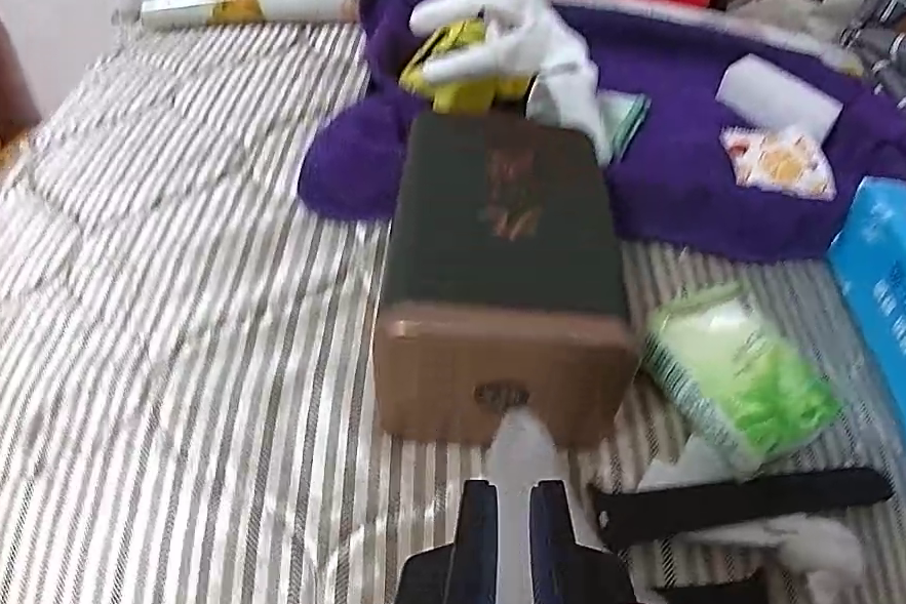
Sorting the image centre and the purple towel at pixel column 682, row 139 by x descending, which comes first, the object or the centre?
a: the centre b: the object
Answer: b: the object
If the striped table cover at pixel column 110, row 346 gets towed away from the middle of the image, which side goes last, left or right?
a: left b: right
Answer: b: right
